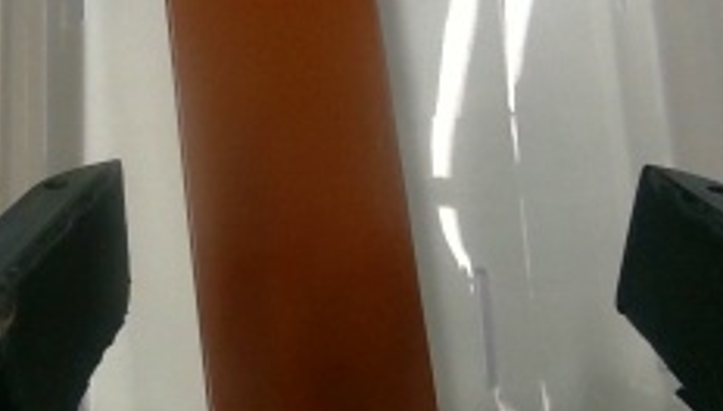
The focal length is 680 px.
Of the box located at (x=288, y=188) and the tray located at (x=584, y=113), which has the smaller depth?
A) the tray
B) the box
-> B) the box
How far is the tray located at (x=584, y=113) located from pixel (x=250, y=101)?
A) 10 in
B) 5 in
-> B) 5 in
What's the camera's distance to pixel (x=581, y=132)?
A) 9 in
B) 5 in
C) 15 in
-> A) 9 in
I need to know: is pixel (x=475, y=85) nearer the camera than pixel (x=10, y=1) is?
A) No
B) Yes
-> A) No
